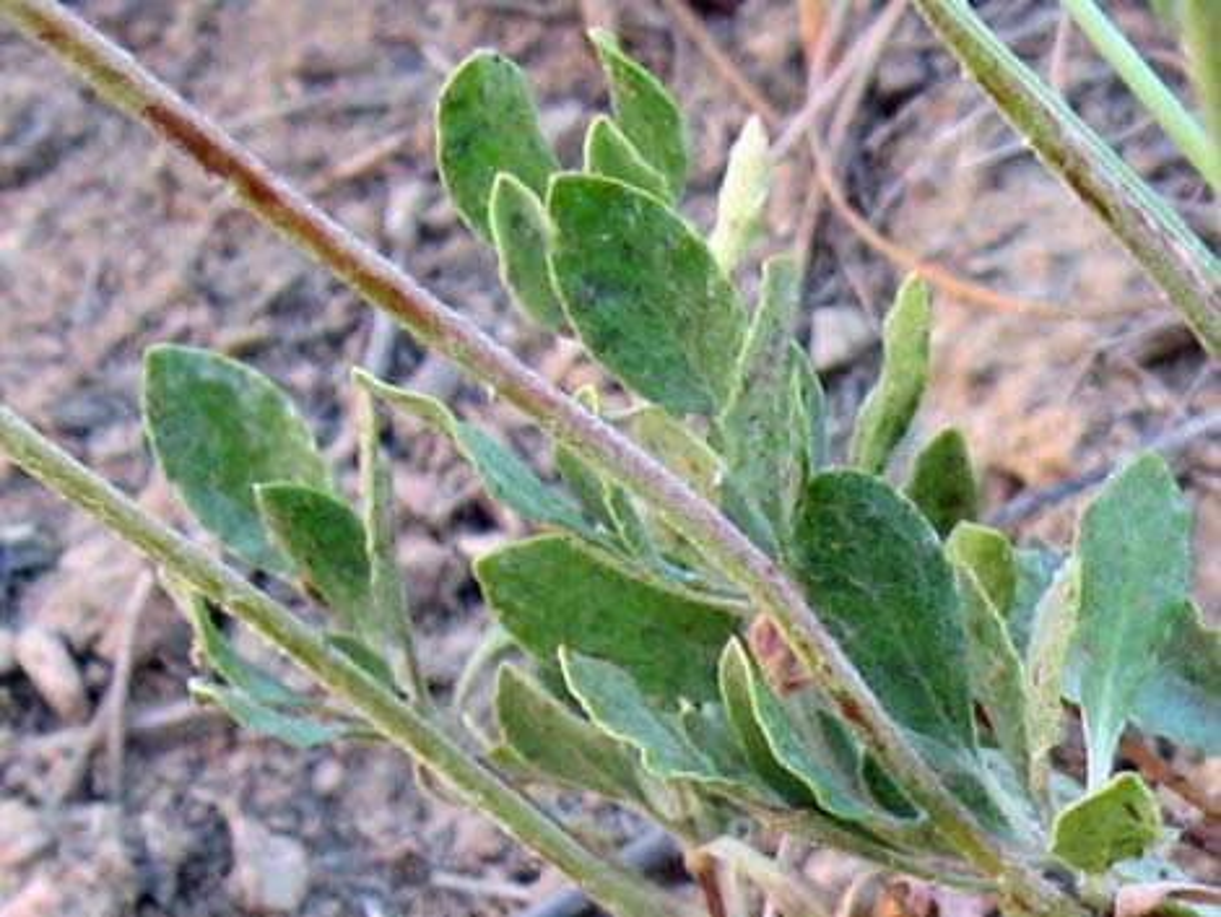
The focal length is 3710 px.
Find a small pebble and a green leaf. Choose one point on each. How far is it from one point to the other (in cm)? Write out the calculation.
Small pebble: at (53, 671), depth ≈ 34.1 cm
Green leaf: at (1126, 596), depth ≈ 26.0 cm
Difference in the image plane ≈ 8.8 cm
Depth difference = 34.1 - 26.0 = 8.1 cm
Total distance = sqrt(difference in the image plane^2 + depth difference^2) = sqrt(8.8^2 + 8.1^2) = 12.0 cm
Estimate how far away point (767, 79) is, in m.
0.40
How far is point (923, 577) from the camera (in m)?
0.25
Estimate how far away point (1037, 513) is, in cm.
33.4
